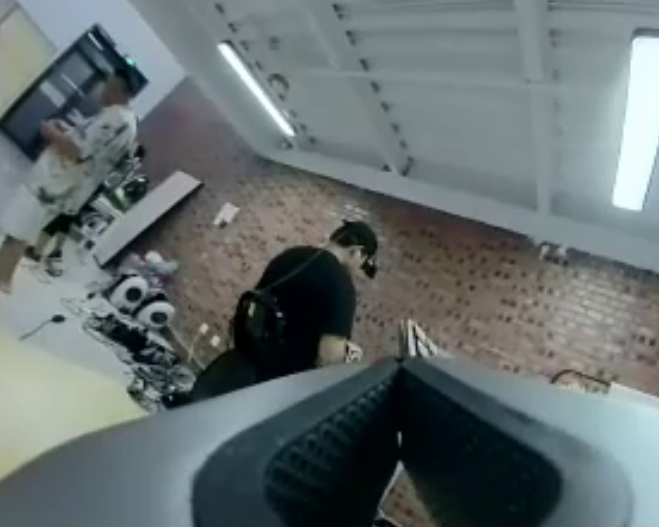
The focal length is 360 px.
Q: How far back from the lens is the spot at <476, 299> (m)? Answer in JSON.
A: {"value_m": 2.560}
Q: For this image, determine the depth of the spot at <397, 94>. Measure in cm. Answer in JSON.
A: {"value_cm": 265.4}
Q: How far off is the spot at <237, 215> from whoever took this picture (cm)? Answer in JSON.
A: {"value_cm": 436.1}
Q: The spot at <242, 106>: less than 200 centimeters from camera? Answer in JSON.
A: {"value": false}
